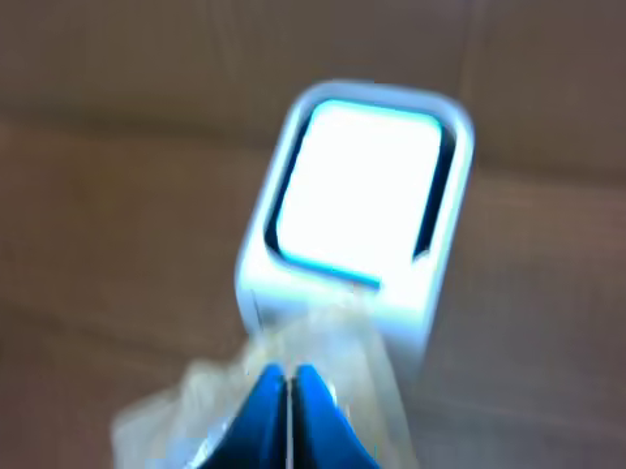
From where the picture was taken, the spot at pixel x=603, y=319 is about 0.225m away.
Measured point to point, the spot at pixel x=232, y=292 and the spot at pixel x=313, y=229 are 0.092m apart.
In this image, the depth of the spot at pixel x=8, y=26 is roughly 0.294m.
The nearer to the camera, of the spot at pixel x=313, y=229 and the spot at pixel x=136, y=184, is the spot at pixel x=313, y=229.
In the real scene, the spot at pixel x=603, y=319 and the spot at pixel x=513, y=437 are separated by 0.080m, point to point.
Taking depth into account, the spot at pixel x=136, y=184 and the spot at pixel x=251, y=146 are 0.093m apart.
